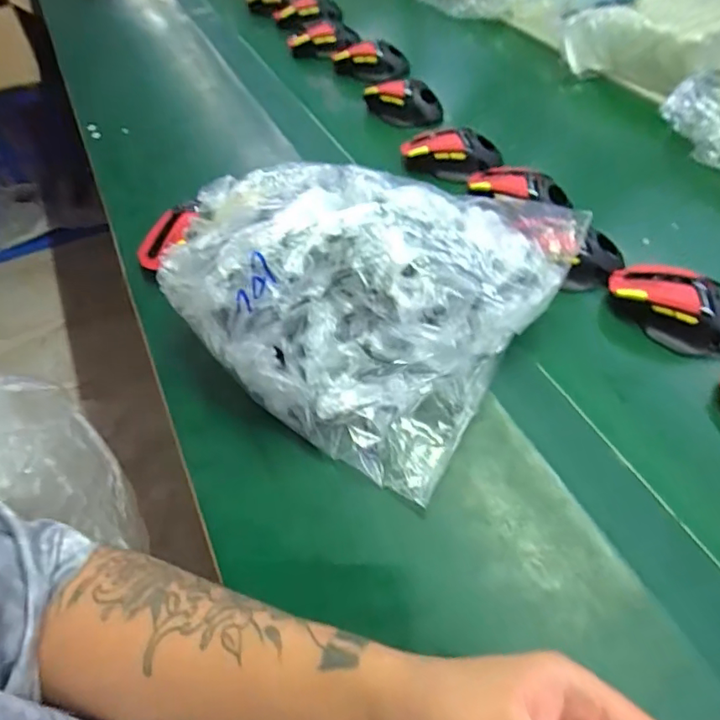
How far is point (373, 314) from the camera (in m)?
0.407
